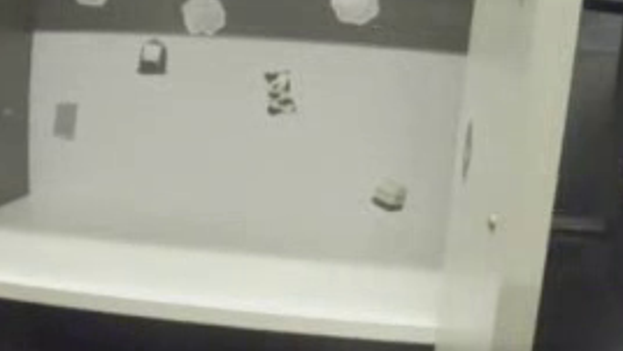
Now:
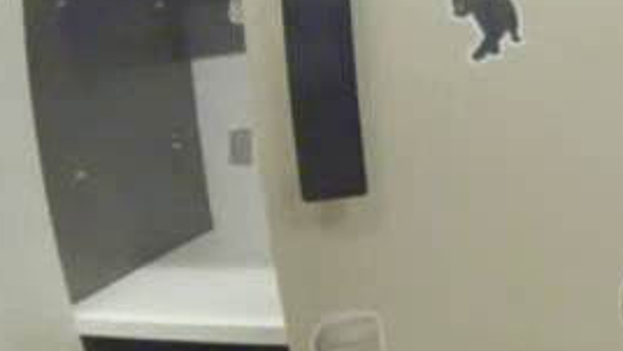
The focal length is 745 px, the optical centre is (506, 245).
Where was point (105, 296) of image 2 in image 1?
out of view
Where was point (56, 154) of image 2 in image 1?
out of view
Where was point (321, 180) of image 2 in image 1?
moved
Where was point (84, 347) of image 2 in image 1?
out of view
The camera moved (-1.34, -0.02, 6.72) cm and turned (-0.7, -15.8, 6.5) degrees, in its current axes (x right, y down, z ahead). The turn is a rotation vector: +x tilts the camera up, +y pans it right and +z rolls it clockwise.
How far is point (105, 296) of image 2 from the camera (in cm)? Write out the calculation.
In image 1: out of view, so can't triangulate
Estimated depth ≈ 54.5 cm
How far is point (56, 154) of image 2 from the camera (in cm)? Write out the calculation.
In image 1: out of view, so can't triangulate
Estimated depth ≈ 48.9 cm
